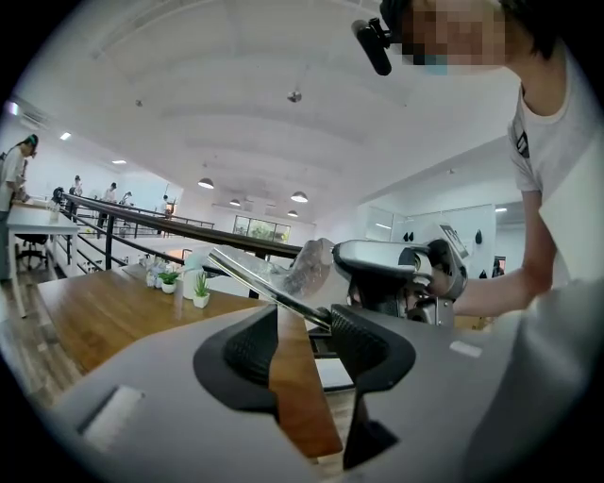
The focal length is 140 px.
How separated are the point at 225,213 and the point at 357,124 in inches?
226.51

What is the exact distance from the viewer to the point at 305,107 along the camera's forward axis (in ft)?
7.255

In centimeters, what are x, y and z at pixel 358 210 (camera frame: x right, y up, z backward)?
(137.0, 68.8, -344.8)

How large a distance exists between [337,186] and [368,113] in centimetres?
247.8

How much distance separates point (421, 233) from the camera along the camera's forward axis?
10.094 ft

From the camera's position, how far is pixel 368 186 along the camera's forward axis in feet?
8.915

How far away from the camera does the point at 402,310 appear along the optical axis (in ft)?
0.424

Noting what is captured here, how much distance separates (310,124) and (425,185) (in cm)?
295.2

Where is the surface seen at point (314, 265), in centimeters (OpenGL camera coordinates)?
(1.0, -2.6, -13.2)

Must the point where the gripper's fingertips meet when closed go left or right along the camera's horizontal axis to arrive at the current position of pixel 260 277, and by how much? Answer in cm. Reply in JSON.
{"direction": "left", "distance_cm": 4.6}

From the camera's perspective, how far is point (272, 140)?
10.496ft

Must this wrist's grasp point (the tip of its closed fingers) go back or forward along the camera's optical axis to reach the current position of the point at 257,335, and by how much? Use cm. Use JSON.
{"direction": "back", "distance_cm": 3.7}

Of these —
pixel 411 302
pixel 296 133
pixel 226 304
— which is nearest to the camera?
pixel 411 302

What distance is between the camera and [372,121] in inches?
87.25

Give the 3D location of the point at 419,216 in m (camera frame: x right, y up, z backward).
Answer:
(3.107, 0.578, -3.205)

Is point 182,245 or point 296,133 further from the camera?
point 182,245

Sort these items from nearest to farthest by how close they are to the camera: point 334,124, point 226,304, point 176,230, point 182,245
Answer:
point 226,304, point 176,230, point 334,124, point 182,245

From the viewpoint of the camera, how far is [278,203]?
5.748 metres

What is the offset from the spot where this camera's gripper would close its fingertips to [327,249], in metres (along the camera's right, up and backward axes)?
(0.015, 0.042, -0.031)

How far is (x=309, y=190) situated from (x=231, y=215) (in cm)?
347.0

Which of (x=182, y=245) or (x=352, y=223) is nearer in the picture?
(x=352, y=223)

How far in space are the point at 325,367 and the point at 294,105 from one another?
12.728 ft

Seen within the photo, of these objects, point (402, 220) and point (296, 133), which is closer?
point (296, 133)

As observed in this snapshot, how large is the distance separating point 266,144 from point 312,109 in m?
1.637

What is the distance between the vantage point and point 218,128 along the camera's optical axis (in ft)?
9.150

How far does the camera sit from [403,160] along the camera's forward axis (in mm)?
1699

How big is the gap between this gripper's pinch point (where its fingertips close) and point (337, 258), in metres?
0.046
